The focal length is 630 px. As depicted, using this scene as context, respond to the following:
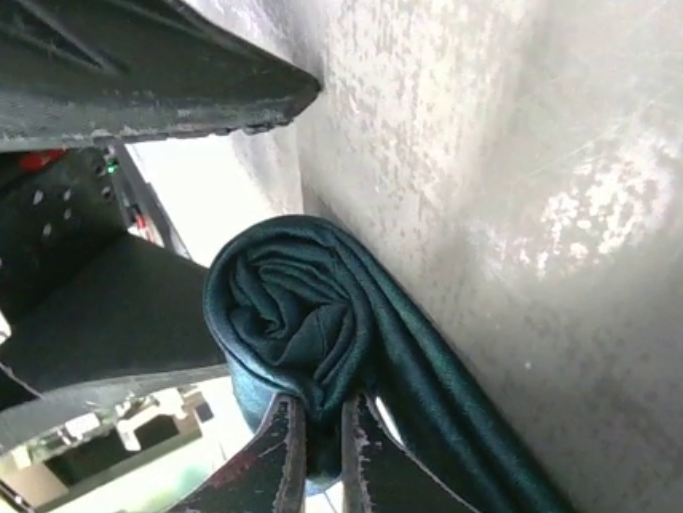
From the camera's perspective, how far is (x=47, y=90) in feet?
0.371

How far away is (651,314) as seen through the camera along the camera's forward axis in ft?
0.223

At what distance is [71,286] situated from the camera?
19.5cm

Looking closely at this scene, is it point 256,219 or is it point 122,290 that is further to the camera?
point 256,219

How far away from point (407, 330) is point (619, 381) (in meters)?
0.052

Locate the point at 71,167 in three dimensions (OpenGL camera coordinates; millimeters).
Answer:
(-79, 26, -185)

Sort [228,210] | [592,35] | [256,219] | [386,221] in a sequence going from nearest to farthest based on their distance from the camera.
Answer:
[592,35] → [386,221] → [256,219] → [228,210]

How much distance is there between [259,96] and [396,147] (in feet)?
0.098

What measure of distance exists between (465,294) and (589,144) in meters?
0.042

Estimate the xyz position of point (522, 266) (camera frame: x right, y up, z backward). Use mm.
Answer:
(25, -1, -87)

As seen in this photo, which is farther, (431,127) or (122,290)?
(122,290)

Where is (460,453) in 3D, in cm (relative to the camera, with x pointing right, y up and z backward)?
(2.1, -3.5, -11.0)

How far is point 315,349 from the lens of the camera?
13.1 cm

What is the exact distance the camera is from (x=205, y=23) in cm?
12.5

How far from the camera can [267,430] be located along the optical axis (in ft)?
0.345

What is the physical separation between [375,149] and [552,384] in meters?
0.051

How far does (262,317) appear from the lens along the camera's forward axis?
0.141 meters

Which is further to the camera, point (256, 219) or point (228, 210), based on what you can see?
point (228, 210)

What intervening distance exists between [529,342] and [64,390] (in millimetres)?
129

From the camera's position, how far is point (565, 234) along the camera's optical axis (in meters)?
0.076

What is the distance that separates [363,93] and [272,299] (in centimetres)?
5.4

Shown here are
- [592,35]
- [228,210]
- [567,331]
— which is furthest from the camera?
[228,210]

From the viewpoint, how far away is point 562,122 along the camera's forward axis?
0.229ft
